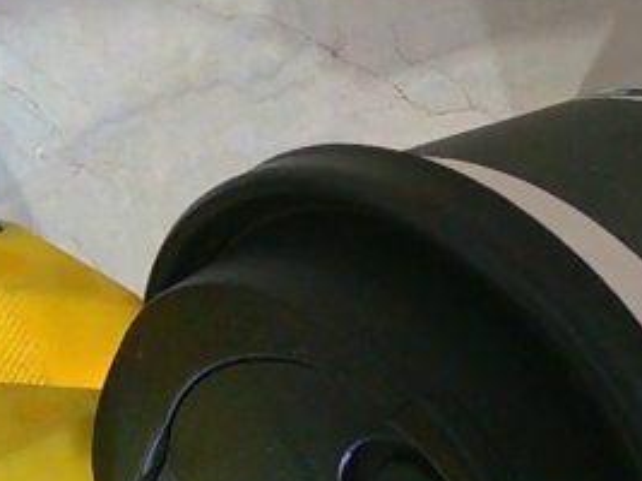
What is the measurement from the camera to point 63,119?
31.7 cm

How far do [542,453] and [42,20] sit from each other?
0.26 m

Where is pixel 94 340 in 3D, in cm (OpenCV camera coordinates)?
(-3.9, 1.7, 16.5)

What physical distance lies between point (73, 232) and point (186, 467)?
0.23 metres

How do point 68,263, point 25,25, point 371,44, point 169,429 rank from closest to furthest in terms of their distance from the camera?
point 169,429
point 68,263
point 371,44
point 25,25

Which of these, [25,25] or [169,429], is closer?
[169,429]

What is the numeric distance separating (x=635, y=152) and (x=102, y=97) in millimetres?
203

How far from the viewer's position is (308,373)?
0.321 ft

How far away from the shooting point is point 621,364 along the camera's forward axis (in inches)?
3.57

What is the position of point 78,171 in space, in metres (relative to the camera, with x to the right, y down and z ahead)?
(-0.081, -0.023, 0.323)

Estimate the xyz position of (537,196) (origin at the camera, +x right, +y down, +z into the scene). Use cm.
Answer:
(2.5, -0.5, 10.9)

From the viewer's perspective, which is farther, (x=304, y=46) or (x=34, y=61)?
(x=34, y=61)

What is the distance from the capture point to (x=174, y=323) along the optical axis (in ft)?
0.36

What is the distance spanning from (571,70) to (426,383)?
0.430ft

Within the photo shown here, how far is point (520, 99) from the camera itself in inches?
8.36

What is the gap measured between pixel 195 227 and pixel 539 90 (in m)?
0.12

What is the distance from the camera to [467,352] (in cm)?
9.2

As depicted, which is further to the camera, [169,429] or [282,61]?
[282,61]

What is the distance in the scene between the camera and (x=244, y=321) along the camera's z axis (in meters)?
0.10

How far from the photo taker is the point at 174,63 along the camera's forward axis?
277mm

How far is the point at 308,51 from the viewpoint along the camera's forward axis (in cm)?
24.5

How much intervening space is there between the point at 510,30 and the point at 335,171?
4.55 inches

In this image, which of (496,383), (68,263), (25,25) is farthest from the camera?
(25,25)
